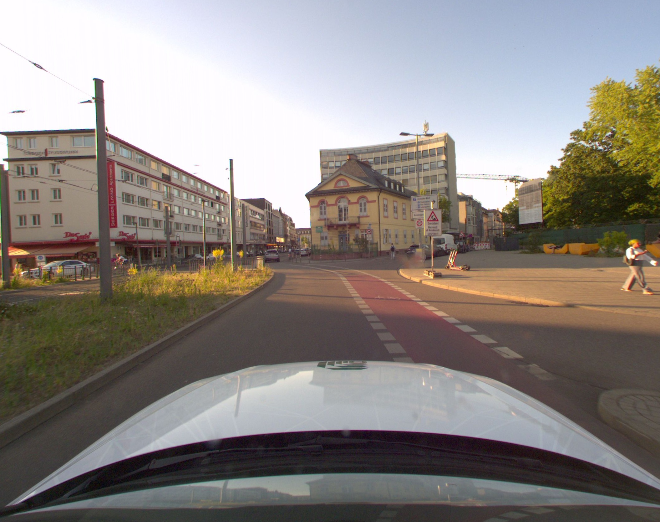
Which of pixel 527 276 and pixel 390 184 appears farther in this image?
pixel 390 184

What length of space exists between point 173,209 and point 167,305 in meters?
48.2

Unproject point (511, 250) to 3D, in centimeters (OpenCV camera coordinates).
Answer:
(2286, -124, 3733)

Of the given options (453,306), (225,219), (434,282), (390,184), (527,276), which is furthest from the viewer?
(225,219)

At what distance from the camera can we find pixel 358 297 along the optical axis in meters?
9.75

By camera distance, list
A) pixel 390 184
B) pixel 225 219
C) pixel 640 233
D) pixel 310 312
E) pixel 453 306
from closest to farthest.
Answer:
pixel 310 312
pixel 453 306
pixel 640 233
pixel 390 184
pixel 225 219

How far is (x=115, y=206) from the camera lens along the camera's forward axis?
3536cm

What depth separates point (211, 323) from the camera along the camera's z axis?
6.66 metres

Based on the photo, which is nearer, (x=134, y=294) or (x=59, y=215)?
(x=134, y=294)

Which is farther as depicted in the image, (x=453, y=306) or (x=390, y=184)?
(x=390, y=184)

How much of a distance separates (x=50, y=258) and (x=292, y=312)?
36.5 m

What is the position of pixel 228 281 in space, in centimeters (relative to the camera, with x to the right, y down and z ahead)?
(-449, 90, 1369)

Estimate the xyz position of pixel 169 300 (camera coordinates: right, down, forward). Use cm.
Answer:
(-434, 105, 845)

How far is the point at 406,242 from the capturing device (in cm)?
4743

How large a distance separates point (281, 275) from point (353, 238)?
24.0 meters

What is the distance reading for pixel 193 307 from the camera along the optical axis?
8185mm

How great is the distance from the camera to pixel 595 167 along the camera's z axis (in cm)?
4095

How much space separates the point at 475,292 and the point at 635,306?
381 centimetres

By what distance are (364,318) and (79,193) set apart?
41175mm

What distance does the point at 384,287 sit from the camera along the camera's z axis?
40.0ft

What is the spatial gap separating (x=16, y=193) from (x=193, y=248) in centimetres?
2620

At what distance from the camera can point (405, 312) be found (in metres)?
7.56

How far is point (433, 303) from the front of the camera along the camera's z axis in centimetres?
868
